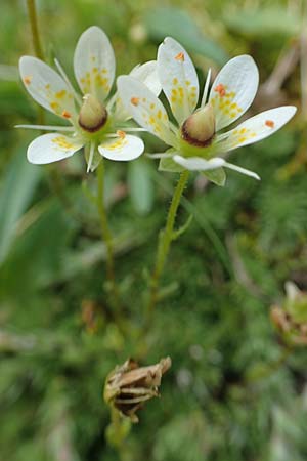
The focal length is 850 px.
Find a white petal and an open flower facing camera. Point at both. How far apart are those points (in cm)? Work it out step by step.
White petal: pixel (177, 78), depth ≈ 7.1 cm
Open flower facing camera: pixel (204, 119), depth ≈ 6.9 cm
Gap across the image ≈ 0.4 cm
Depth gap = 7.1 - 6.9 = 0.2 cm
Straight-line distance = sqrt(gap across the image^2 + depth gap^2) = sqrt(0.4^2 + 0.2^2) = 0.4 cm
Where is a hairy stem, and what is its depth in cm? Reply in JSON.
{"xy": [106, 233], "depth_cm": 8.5}
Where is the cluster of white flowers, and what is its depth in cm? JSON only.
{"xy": [148, 109], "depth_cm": 6.9}
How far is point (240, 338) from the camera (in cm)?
10.4
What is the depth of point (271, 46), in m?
0.122
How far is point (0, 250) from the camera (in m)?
0.104
